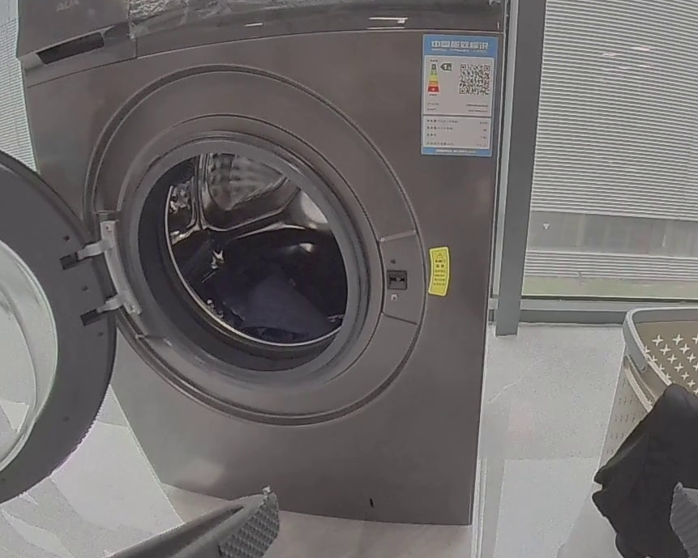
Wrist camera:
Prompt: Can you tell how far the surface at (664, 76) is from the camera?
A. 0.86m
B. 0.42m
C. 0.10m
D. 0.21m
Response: A. 0.86m

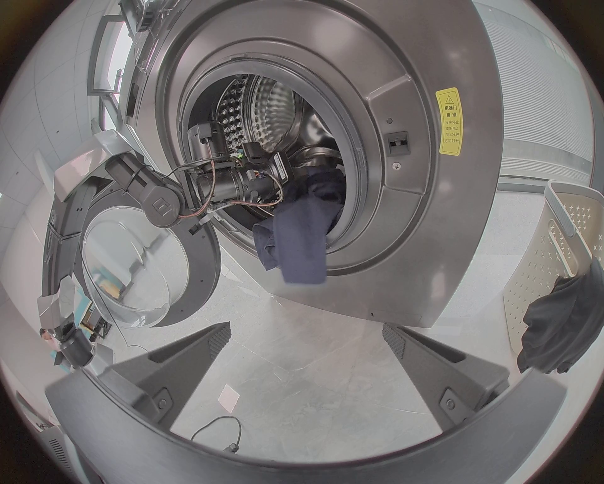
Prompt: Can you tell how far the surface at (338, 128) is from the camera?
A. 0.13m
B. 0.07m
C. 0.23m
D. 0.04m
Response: A. 0.13m

